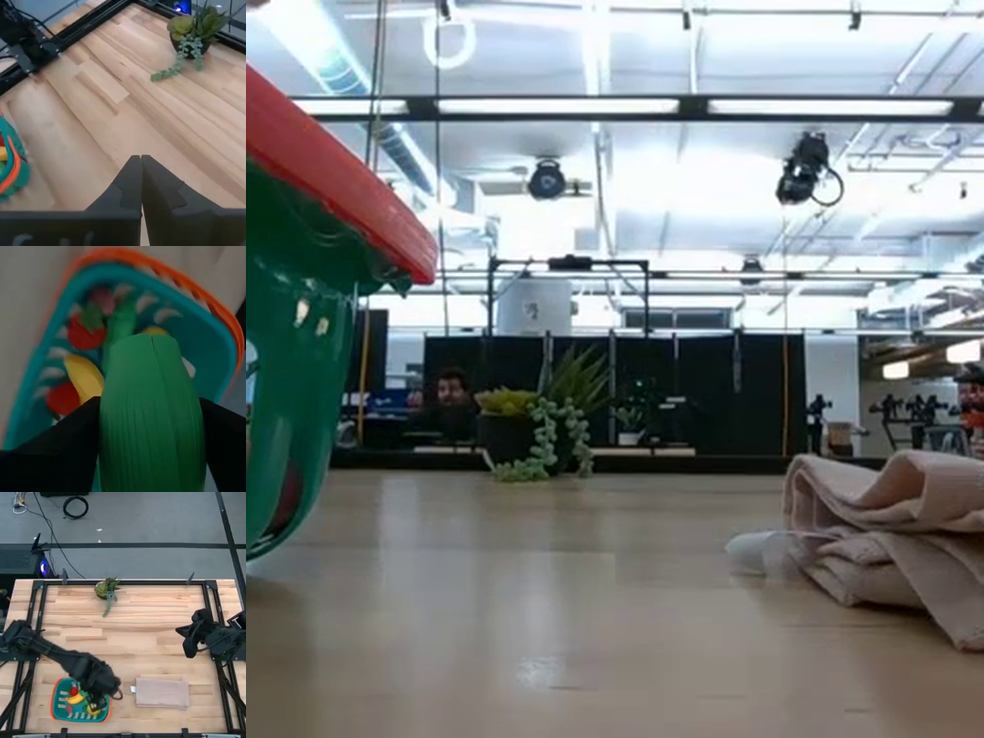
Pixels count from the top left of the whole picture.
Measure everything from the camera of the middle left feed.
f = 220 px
Query: Looking at this frame, how far are the fingertips from the yellow banana @ x=85, y=376? Answer in centimeters. Answer in JSON.
Result: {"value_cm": 14.4}
